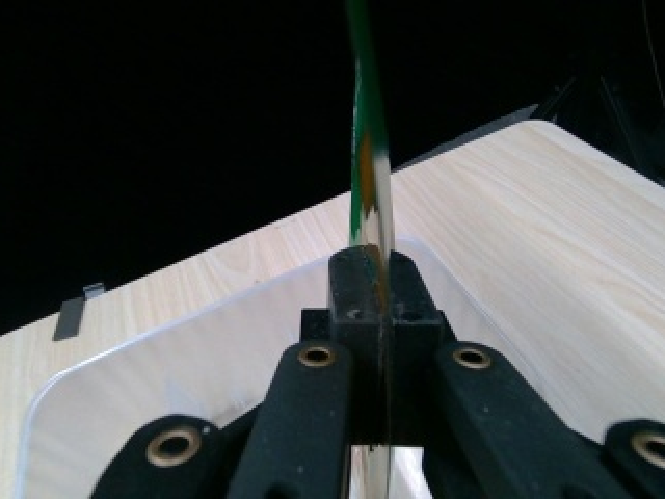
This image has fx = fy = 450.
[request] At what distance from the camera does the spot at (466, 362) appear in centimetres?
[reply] 7.0 centimetres
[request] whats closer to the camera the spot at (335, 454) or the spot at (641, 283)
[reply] the spot at (335, 454)
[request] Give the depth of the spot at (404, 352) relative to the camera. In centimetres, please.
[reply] 7.6 centimetres
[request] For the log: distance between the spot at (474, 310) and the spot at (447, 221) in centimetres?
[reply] 18.4 centimetres
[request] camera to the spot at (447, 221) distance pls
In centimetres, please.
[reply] 40.6 centimetres
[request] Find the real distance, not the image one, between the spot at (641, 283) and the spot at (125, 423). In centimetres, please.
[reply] 36.7 centimetres
